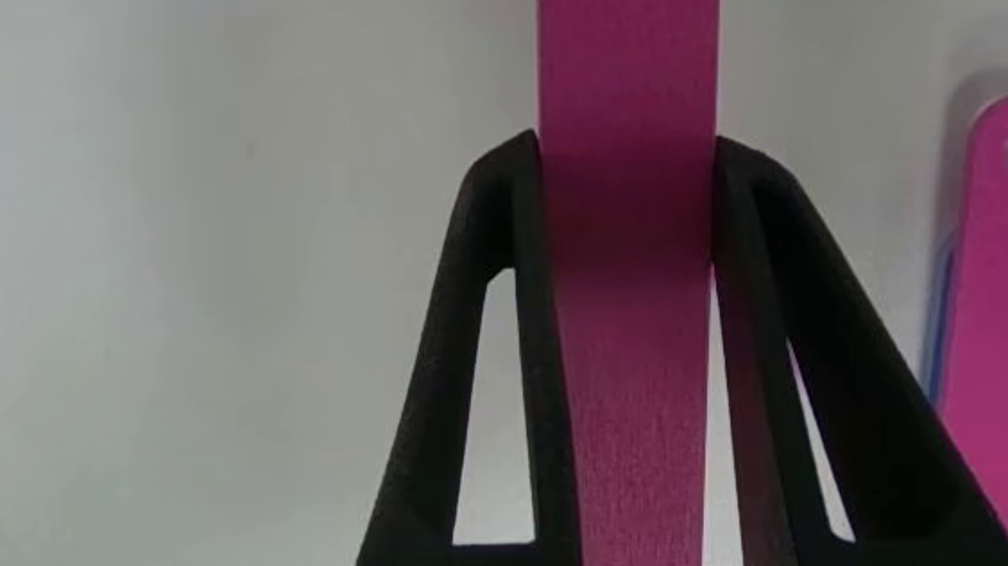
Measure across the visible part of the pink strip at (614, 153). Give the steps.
Physical span: about 1.8 cm
Edge pixels: (539, 153), (713, 153)
Apparent span = 713 - 539 = 174 px
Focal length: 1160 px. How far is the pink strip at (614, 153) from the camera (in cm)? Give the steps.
Depth = focal length * physical span / apparent span = 1160 * 1.8 / 174 = 12.0 cm
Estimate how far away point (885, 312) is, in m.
0.199
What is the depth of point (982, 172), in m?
0.184
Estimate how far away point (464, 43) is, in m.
0.188
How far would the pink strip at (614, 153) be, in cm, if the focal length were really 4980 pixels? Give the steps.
Depth = focal length * physical span / apparent span = 4980 * 1.8 / 174 = 51.5 cm
